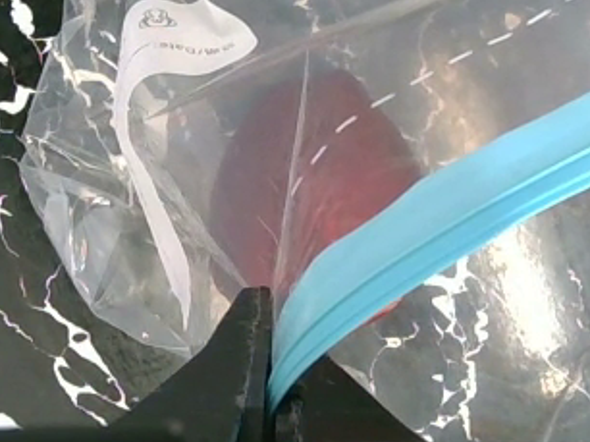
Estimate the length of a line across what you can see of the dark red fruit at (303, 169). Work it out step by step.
Actual size ~ 8.1 cm
Edge pixels: (221, 243), (373, 107)
Size in pixels = sqrt((373 - 221)**2 + (243 - 107)**2) = 204 px
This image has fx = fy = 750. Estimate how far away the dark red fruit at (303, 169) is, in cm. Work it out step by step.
Depth = focal length * actual size / size in pixels = 750 * 8.1 / 204 = 29.8 cm
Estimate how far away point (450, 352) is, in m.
0.325
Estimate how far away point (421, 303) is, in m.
0.322
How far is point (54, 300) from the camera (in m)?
0.334
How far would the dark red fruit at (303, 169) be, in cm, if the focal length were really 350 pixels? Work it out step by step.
Depth = focal length * actual size / size in pixels = 350 * 8.1 / 204 = 13.9 cm
